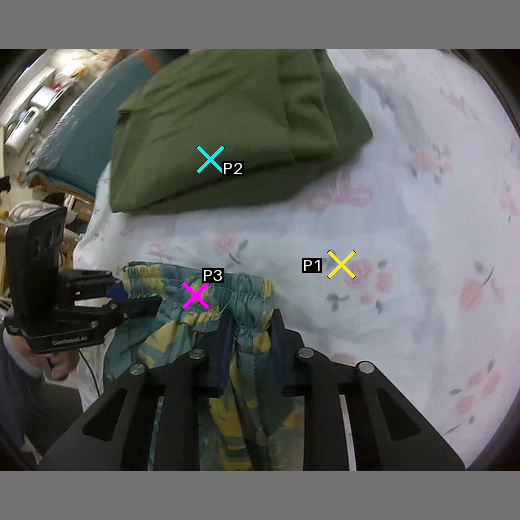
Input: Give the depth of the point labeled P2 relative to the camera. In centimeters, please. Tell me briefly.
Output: Depth: 11.9 centimeters.
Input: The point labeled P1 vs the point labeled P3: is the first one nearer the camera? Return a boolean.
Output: true
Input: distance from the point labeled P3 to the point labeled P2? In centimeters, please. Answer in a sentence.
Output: It's about 9.3 centimeters.
